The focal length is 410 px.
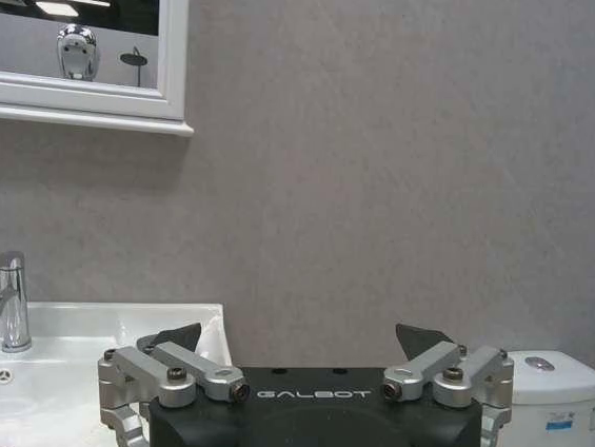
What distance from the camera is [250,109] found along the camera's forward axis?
0.681 meters

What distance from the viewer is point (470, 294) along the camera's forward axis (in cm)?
86.1

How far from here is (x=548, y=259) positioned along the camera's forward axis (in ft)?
2.930

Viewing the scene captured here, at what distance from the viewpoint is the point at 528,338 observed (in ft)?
3.006

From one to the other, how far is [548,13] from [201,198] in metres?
0.724

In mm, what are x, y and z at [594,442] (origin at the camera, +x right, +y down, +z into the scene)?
(597, 440, 833)

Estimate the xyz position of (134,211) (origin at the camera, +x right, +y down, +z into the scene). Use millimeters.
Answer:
(-268, -20, 664)

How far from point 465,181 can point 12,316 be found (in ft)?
2.679

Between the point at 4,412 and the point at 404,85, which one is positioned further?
the point at 404,85

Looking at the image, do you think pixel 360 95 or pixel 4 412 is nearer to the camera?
pixel 4 412

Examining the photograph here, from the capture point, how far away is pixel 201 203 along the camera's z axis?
2.258 ft

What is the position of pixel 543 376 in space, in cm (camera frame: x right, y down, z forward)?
(48.9, 30.5, 82.2)

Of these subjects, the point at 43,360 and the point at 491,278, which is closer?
the point at 43,360

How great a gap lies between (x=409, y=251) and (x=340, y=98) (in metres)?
0.317

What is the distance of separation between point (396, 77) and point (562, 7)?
0.354 meters

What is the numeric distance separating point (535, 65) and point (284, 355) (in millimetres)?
728

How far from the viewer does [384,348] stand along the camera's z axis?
0.823 m

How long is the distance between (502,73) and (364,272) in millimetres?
454

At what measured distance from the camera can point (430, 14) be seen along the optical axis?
73.8 cm

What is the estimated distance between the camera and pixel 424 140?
0.777 m

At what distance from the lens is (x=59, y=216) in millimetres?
635
